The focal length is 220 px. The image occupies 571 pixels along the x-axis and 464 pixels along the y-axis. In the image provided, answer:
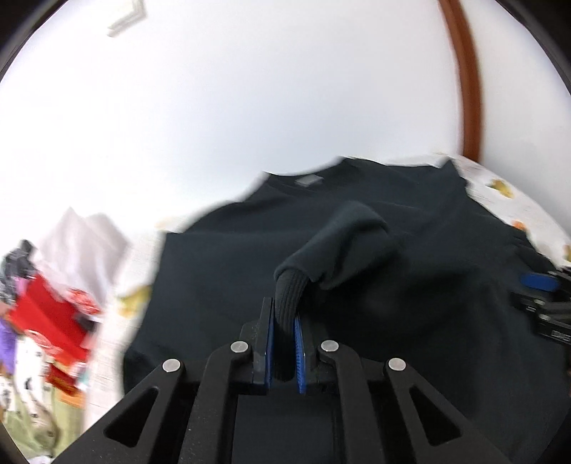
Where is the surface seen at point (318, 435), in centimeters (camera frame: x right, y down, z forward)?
(2.5, 12.4, 10.6)

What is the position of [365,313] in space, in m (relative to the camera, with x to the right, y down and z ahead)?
(0.064, 0.049, 0.153)

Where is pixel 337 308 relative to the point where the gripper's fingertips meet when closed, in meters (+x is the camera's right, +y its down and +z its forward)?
(0.044, 0.010, 0.029)

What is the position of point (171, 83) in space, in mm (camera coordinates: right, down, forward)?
(-210, -320, 293)

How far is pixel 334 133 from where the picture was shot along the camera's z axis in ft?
1.332

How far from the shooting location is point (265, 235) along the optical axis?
0.287 m

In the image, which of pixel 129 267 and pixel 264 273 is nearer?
pixel 264 273

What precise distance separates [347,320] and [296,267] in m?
0.087

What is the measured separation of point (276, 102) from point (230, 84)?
9.8cm

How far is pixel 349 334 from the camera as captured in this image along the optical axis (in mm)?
148

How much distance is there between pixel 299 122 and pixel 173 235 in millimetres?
318

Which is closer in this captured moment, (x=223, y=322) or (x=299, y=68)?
(x=223, y=322)

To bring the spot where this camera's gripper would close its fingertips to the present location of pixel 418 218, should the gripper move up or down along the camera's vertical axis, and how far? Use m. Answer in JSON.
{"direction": "up", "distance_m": 0.074}

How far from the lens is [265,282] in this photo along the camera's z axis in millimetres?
227

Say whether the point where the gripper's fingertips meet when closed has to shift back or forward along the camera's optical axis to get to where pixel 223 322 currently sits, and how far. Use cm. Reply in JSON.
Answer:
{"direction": "forward", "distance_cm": 6.5}

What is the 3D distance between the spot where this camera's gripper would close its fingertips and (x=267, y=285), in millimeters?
94

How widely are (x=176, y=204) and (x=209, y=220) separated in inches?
5.96

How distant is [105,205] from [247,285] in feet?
1.456

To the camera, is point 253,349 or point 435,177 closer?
point 253,349

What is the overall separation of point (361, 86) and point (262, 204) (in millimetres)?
342

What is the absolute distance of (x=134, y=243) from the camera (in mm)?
409

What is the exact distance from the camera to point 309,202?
0.348 meters

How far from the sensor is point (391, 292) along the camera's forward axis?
15.5cm

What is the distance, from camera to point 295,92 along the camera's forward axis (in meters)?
0.349

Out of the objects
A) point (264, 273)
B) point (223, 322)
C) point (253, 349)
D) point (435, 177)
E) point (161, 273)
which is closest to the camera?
point (253, 349)

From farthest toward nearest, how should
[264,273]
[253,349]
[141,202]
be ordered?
[141,202] > [264,273] > [253,349]

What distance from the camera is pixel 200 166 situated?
1.319 ft
